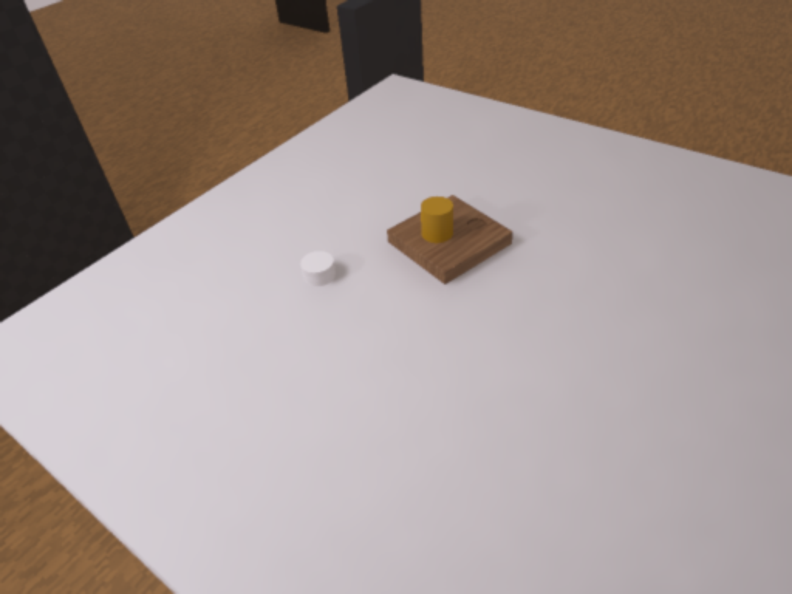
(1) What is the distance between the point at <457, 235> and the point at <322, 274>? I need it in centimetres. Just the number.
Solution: 19
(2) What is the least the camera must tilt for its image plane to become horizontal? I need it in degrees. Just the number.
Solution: 46
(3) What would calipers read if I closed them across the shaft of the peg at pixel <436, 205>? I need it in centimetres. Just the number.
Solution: 4
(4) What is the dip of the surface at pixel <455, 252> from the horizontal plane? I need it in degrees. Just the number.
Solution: 0
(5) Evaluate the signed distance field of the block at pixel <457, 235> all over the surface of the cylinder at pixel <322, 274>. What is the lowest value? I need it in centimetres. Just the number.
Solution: 9
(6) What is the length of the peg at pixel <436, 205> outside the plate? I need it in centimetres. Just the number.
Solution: 5
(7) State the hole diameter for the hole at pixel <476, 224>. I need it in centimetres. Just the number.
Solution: 3
